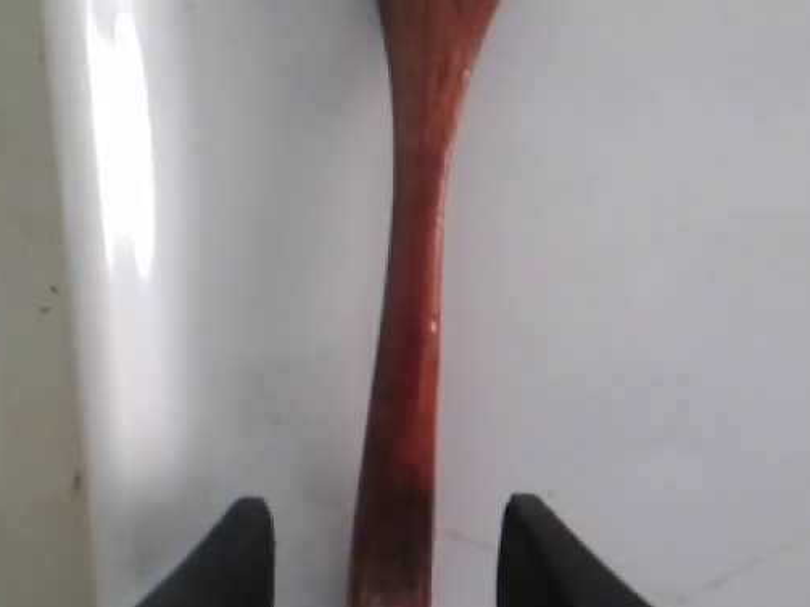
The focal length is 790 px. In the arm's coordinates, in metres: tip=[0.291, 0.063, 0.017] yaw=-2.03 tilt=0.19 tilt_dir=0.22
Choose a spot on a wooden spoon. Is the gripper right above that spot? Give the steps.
Wooden spoon: pixel (433, 36)
Spot straight below the gripper: (398, 514)
Error right in the image: about 0.004 m
Error up in the image: about 0.078 m
Image right, in the arm's axes = (cos(yaw), sin(yaw)) = (cos(-2.03), sin(-2.03)) = (-0.443, -0.896)
Image up, in the arm's axes = (-sin(yaw), cos(yaw)) = (0.896, -0.443)
Move = error right * image right + error up * image up = 0.004 * (-0.443, -0.896) + 0.078 * (0.896, -0.443) = (0.068, -0.038) m
Goal = tip + move = (0.291, 0.063) + (0.068, -0.038) = (0.359, 0.025) m
Length of the move = sqrt(0.068^2 + (-0.038)^2) = 0.078 m
Lined up (within 0.02 m)? 0.078 >= 0.02, so no
